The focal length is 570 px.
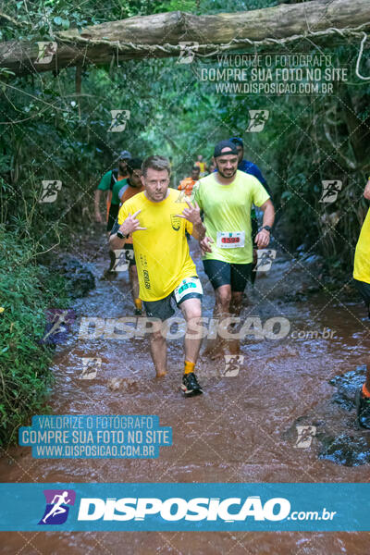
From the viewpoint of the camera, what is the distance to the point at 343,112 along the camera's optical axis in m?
7.85

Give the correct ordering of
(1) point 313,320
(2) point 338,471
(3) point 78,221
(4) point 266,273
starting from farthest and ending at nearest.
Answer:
(3) point 78,221 → (4) point 266,273 → (1) point 313,320 → (2) point 338,471

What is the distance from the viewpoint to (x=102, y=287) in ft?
29.7

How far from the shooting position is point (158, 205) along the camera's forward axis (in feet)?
15.6

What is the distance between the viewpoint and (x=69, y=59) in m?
6.25

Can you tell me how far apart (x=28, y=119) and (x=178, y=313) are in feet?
10.4

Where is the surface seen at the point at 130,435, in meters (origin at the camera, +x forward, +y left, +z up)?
(4.21, 0.40, -1.16)

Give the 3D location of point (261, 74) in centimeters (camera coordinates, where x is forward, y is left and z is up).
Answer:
(830, -111, 295)

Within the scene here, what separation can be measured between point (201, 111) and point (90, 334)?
9921mm

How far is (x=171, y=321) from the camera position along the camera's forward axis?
742cm

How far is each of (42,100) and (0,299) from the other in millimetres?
2892

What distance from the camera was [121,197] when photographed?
7125mm

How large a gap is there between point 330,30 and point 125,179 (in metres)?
2.97

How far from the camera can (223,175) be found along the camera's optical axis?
18.0 ft

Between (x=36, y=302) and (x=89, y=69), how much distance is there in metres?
3.83

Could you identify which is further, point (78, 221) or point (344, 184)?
point (78, 221)

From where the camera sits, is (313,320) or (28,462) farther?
(313,320)

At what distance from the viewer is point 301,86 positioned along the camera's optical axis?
26.1 ft

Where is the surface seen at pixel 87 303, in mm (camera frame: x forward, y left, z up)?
(8016, 1367, -369)

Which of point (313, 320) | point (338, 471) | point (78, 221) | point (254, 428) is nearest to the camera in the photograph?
point (338, 471)

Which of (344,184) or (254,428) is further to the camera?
(344,184)

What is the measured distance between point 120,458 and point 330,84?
5.85 meters

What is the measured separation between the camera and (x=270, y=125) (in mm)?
9859
